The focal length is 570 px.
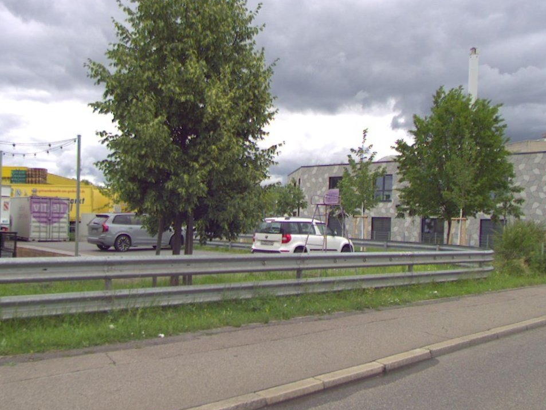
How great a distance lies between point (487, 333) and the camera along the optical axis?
8.47 metres

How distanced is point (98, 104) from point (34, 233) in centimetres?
2529

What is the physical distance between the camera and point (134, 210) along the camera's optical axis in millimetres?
9345

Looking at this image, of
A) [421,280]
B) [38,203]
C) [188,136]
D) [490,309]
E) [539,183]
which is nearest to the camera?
[490,309]

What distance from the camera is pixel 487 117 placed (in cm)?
2909

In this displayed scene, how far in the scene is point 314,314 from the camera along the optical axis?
356 inches

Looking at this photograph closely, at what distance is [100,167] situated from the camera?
9255 millimetres

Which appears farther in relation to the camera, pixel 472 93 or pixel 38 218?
pixel 38 218

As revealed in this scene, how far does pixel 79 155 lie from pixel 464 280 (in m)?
9.92

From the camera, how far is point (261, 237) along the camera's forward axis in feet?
61.4

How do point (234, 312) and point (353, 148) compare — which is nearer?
point (234, 312)

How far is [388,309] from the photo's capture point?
9953 millimetres

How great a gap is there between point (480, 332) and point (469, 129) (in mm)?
21682

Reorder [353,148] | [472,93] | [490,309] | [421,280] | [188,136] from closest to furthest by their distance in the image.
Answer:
[490,309] → [188,136] → [421,280] → [353,148] → [472,93]

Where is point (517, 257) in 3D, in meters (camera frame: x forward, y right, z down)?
(21.44, 8.60, 1.83)

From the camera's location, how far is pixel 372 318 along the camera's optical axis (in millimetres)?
9019

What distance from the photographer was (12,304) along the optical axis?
6.56m

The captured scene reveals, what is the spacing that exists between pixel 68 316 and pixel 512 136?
86.8ft

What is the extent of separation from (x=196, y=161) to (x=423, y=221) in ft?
147

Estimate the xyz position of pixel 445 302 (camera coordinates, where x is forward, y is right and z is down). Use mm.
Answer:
(11299, 3253, 1806)

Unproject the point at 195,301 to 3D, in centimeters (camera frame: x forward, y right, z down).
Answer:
(860, -119, 143)

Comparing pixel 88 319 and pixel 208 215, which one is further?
pixel 208 215

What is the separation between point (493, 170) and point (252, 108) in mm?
23888
